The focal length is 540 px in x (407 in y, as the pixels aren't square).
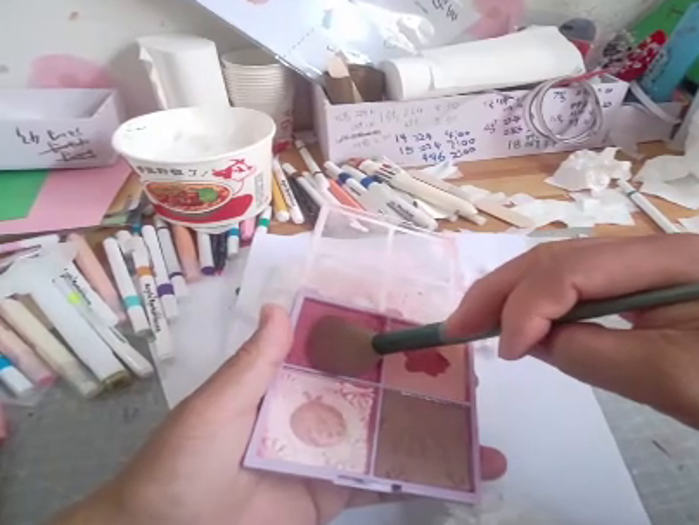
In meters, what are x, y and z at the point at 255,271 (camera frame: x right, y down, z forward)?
(-0.065, 0.005, 0.398)

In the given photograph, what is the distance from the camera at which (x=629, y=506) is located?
0.890 feet

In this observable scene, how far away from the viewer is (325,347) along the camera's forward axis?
24.4 cm

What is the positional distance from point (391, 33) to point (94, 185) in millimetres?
358

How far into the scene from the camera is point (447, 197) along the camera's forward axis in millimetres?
459

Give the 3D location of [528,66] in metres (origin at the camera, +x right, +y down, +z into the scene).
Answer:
(0.165, -0.241, 0.453)

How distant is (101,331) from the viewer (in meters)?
0.365

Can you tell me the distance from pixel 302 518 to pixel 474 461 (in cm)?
7.1

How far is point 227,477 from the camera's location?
0.203 m

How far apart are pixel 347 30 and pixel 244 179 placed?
266 mm

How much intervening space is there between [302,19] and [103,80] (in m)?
0.222

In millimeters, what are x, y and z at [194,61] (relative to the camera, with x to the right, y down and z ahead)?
(-143, -248, 477)

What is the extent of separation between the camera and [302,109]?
58.1 cm

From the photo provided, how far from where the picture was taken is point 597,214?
458mm

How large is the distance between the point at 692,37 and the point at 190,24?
498mm

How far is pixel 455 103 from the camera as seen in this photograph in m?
0.483

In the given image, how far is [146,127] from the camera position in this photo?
1.457ft
